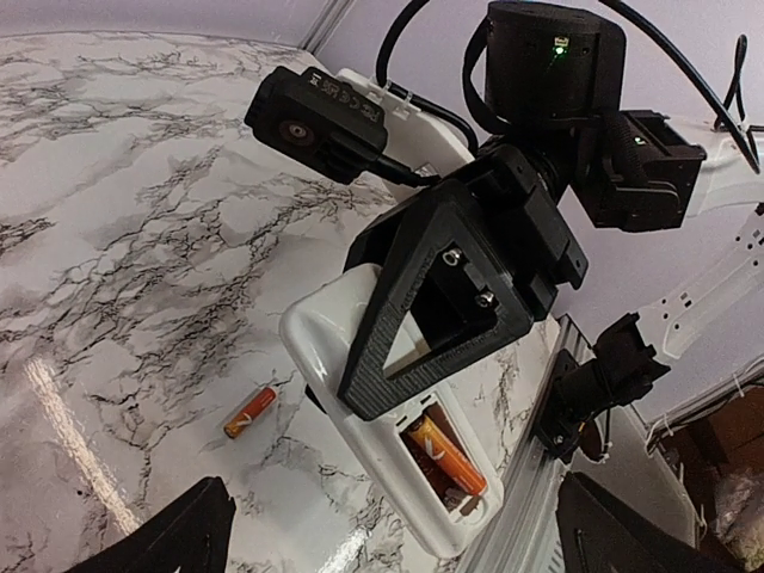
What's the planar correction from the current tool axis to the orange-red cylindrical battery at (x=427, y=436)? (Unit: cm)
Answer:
The sideways and vertical offset from the gripper's axis to the orange-red cylindrical battery at (x=427, y=436) is 1.3 centimeters to the right and 2.3 centimeters down.
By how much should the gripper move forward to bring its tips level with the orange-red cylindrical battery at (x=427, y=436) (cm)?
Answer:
The forward offset of the orange-red cylindrical battery at (x=427, y=436) from the gripper's fingertips along the approach axis is 4.9 centimeters.
